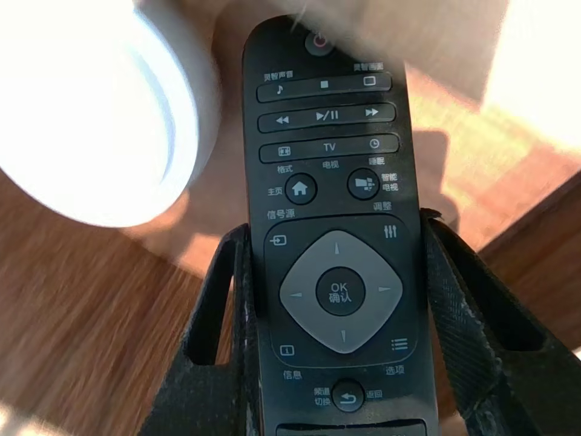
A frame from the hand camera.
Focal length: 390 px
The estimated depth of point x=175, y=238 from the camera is 19.9 cm.
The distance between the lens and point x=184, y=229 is 19.6 cm.
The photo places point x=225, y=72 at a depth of 15.0 cm.
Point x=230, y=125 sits 16.2 cm from the camera.
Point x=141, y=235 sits 20.1 cm from the camera.
